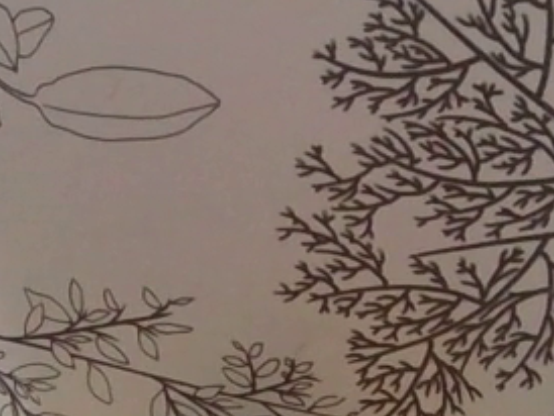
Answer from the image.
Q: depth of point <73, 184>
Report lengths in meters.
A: Approximately 0.088 m
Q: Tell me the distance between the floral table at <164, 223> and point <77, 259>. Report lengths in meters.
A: Approximately 0.012 m
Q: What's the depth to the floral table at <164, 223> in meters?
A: Approximately 0.088 m
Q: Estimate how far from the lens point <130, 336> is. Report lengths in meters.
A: Approximately 0.092 m
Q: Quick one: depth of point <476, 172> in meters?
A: Approximately 0.084 m
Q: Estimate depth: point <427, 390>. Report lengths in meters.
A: Approximately 0.090 m
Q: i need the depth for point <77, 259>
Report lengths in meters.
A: Approximately 0.090 m
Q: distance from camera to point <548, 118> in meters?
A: Approximately 0.082 m
